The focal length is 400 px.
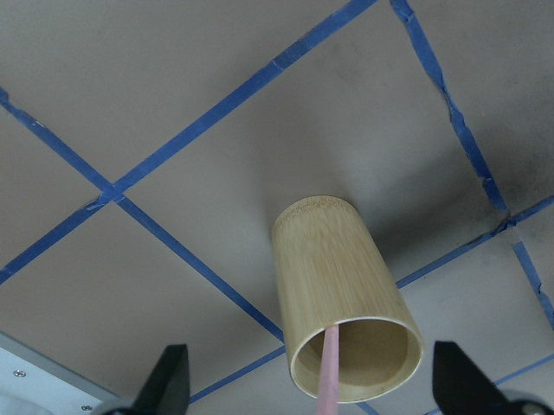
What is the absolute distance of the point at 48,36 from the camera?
0.786 ft

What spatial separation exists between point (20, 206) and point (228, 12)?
0.208m

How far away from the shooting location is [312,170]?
1.009ft

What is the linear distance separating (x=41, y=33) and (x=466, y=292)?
0.411 m

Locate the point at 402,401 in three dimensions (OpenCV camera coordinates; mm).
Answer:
(148, 242, 490)

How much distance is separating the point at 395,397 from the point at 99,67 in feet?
1.534

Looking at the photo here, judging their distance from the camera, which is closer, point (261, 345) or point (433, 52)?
point (433, 52)

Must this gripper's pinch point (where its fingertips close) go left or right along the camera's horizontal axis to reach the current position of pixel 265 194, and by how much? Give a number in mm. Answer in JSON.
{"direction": "left", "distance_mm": 24}

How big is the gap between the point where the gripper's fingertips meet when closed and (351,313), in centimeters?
6.5

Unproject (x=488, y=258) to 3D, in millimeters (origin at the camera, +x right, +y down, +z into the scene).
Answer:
(194, 50, 376)

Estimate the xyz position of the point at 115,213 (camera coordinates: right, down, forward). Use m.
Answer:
(-0.128, 0.007, 0.309)

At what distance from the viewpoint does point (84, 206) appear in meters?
0.302

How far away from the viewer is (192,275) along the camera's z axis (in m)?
0.349

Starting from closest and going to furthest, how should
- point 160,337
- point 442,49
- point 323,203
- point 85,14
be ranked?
1. point 85,14
2. point 442,49
3. point 323,203
4. point 160,337

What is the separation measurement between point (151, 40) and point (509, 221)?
12.75 inches

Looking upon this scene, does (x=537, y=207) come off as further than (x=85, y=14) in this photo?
Yes

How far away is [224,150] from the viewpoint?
29.1 cm

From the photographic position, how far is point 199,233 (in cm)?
32.7

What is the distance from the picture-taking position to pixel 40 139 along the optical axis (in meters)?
0.272

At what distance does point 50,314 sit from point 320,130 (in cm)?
28.7

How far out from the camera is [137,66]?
25.4 centimetres

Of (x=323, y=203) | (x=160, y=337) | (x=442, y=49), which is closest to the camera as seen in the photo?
(x=442, y=49)

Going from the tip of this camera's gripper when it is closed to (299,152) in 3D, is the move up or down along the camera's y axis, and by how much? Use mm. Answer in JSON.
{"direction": "up", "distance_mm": 99}

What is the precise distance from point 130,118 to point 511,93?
27.1 centimetres

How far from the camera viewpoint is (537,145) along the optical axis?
0.316 metres

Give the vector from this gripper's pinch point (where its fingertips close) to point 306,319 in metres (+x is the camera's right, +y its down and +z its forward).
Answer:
(0.004, 0.006, 0.071)

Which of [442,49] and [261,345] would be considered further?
[261,345]
